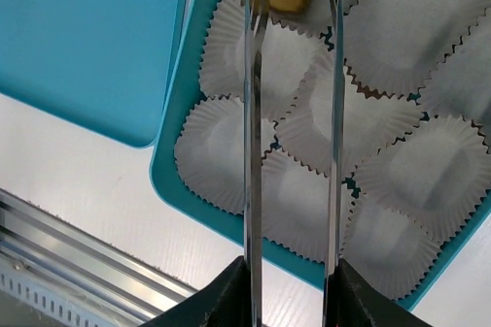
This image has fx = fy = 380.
**Question:** If this photo were flipped horizontally, would the teal lid near 84,53 appear on the left or right side of the gripper?
**Answer:** right

**Question:** To back off from the teal lid near 84,53, should the gripper head left or right in the camera's view?
**Answer:** right

